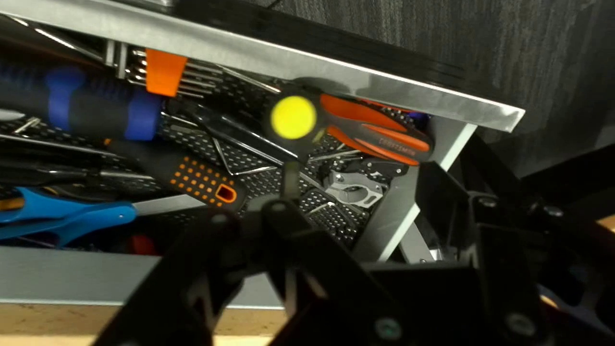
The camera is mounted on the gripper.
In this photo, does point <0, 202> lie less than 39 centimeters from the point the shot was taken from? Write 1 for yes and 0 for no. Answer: 1
